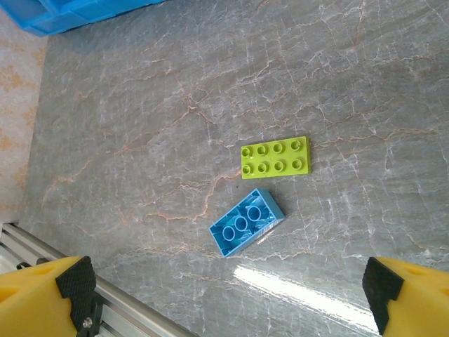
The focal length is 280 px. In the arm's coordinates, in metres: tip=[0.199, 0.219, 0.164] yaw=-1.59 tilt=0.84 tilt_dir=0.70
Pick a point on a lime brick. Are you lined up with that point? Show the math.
Lime brick: pixel (285, 157)
Where the gripper would land if lowered straight down: (342, 232)
Error right in the picture ~ -0.039 m
Error up in the picture ~ 0.062 m
Picture right, in the arm's axes = (cos(yaw), sin(yaw)) = (cos(-1.59), sin(-1.59)) = (-0.019, -1.000)
Picture up, in the arm's axes = (-sin(yaw), cos(yaw)) = (1.000, -0.019)
Move = error right * picture right + error up * picture up = -0.039 * (-0.019, -1.000) + 0.062 * (1.000, -0.019) = (0.063, 0.038) m
Target = tip + move = (0.199, 0.219) + (0.063, 0.038) = (0.262, 0.257) m
Distance to move = sqrt(0.063**2 + 0.038**2) = 0.074 m
Lined up (within 0.02 m)? 0.074 >= 0.02, so no
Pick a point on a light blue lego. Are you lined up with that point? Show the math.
Light blue lego: pixel (257, 213)
Where the gripper would land if lowered straight down: (342, 232)
Error right in the picture ~ -0.067 m
Error up in the picture ~ 0.014 m
Picture right, in the arm's axes = (cos(yaw), sin(yaw)) = (cos(-1.59), sin(-1.59)) = (-0.019, -1.000)
Picture up, in the arm's axes = (-sin(yaw), cos(yaw)) = (1.000, -0.019)
Move = error right * picture right + error up * picture up = -0.067 * (-0.019, -1.000) + 0.014 * (1.000, -0.019) = (0.015, 0.067) m
Target = tip + move = (0.199, 0.219) + (0.015, 0.067) = (0.214, 0.286) m
Distance to move = sqrt(0.015**2 + 0.067**2) = 0.069 m
Lined up (within 0.02 m)? 0.069 >= 0.02, so no
